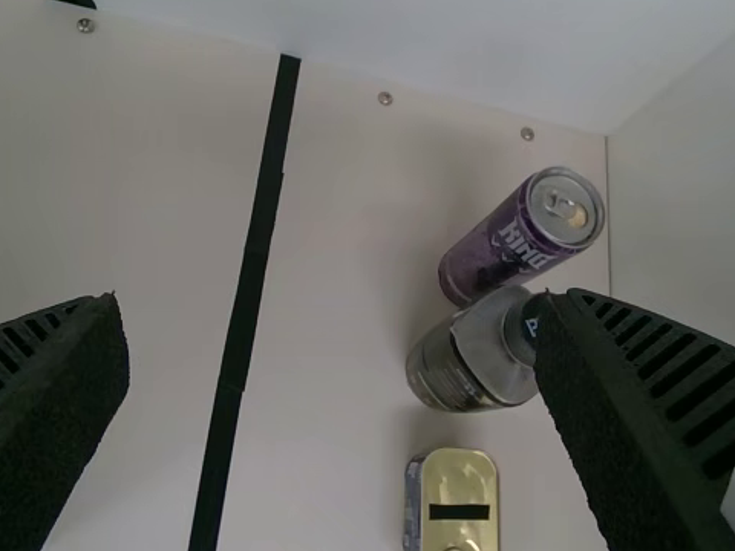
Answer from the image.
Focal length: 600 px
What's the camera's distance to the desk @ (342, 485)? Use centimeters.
About 43.2cm from the camera.
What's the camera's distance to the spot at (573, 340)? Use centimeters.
9.3cm.
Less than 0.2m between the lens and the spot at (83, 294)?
no
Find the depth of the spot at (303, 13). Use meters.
Approximately 0.481m.
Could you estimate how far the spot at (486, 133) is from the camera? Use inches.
I'd estimate 21.8in.
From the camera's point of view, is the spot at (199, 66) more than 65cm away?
no
